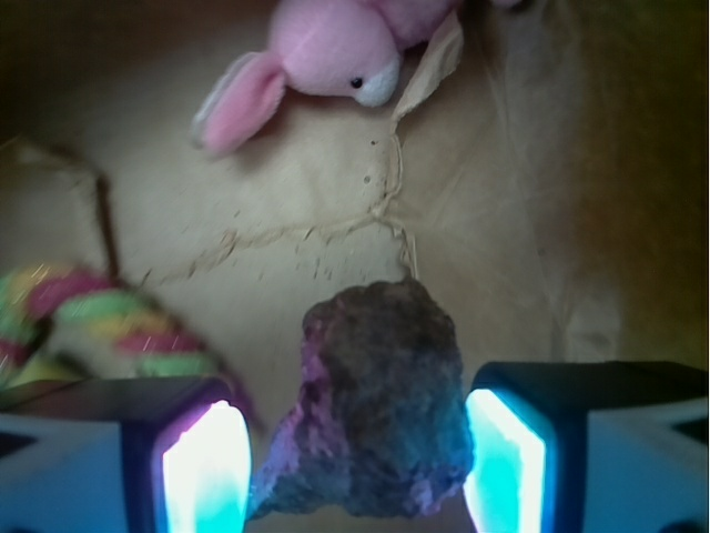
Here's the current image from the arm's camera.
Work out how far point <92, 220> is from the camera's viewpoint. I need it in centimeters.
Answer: ~15.5 centimeters.
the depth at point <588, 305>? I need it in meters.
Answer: ~0.141 meters.
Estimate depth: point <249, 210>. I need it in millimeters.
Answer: ~155 millimeters.
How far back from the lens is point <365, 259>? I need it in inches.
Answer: ~6.1 inches.
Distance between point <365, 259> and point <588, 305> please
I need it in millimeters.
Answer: ~91 millimeters.
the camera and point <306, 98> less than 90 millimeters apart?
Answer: No.
